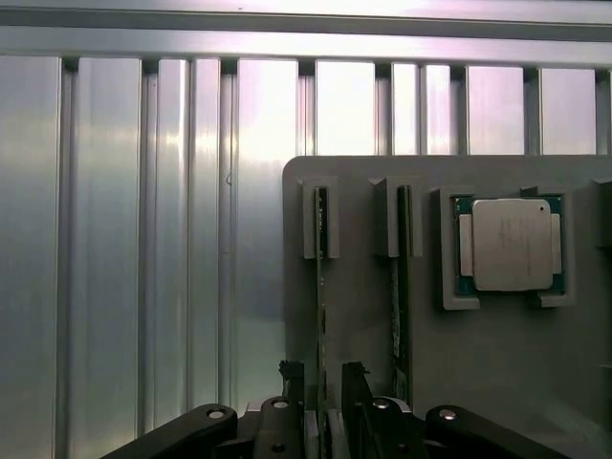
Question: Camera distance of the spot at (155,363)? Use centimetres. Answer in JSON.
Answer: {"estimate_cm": 18.6}

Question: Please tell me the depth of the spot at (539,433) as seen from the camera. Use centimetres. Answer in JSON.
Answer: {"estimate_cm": 18.6}

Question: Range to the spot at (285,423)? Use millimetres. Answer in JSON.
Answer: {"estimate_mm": 94}

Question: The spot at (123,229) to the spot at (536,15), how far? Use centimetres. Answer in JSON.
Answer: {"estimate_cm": 24.4}

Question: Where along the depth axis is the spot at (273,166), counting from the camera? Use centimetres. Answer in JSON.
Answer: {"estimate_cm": 18.9}

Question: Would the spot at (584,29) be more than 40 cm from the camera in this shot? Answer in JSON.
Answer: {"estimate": false}

